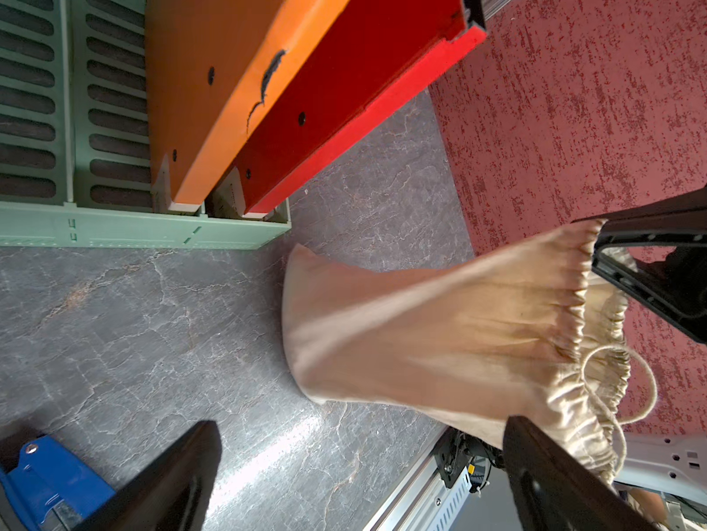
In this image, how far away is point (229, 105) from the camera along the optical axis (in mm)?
136

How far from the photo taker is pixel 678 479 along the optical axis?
1.008 ft

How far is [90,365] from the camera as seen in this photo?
0.846 ft

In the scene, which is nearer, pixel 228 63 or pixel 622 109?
pixel 228 63

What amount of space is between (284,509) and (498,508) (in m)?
0.50

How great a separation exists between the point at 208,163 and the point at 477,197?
0.73 m

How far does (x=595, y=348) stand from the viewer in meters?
0.16

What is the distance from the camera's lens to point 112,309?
27.3 centimetres

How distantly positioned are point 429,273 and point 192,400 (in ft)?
0.85

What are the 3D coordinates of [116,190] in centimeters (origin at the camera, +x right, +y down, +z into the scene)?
(-22.3, -6.6, 28.7)

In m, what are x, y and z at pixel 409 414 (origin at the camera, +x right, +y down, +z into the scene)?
(0.094, 0.231, 0.492)

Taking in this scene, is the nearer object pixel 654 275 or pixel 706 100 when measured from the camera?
pixel 654 275

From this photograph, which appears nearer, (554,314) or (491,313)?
(554,314)

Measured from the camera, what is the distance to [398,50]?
12.8 centimetres

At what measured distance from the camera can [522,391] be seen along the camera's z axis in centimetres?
15.5

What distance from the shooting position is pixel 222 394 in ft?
1.04

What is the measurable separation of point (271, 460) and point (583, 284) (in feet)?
1.12
